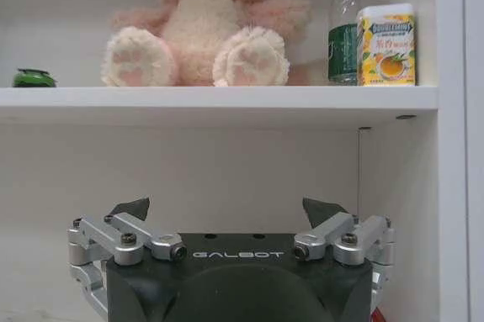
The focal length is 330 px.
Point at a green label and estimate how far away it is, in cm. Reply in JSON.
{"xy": [343, 36], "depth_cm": 35.5}
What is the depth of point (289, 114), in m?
0.32
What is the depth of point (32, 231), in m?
0.57
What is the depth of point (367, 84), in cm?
29.3
